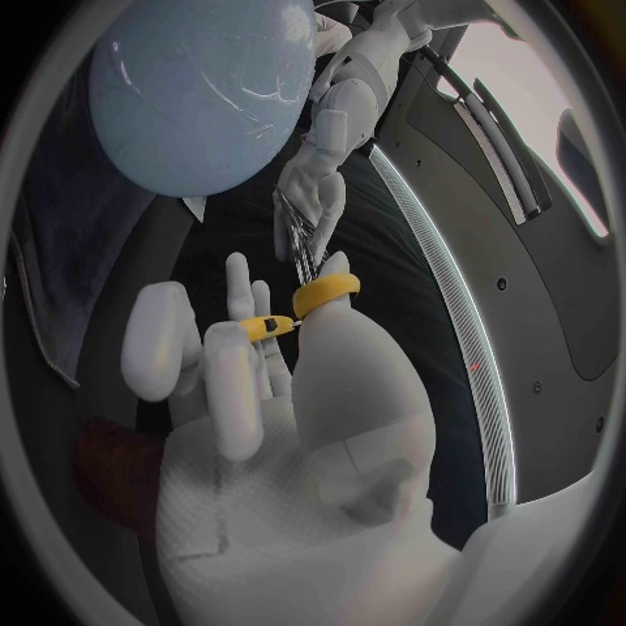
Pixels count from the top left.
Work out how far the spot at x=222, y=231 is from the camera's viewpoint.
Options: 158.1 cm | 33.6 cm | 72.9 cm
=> 72.9 cm
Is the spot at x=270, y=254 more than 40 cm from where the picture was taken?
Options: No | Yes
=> Yes
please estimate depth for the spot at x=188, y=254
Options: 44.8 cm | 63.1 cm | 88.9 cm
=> 63.1 cm
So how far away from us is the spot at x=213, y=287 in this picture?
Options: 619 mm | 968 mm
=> 619 mm
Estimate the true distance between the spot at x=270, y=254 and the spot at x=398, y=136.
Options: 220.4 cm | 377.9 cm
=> 220.4 cm
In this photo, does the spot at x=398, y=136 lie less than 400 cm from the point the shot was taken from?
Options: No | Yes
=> Yes
